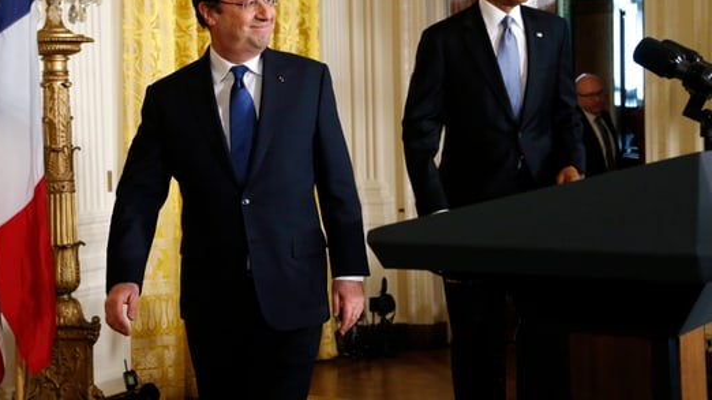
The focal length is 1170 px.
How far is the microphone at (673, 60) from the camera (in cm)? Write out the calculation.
Edge pixels: (635, 46), (690, 70)
True span parallel to the image plane ≈ 13.0 cm
Span in pixels = sqrt((690 - 635)^2 + (70 - 46)^2) = 60 px
Depth = focal length * true span / span in pixels = 1170 * 13.0 / 60 = 253.5 cm
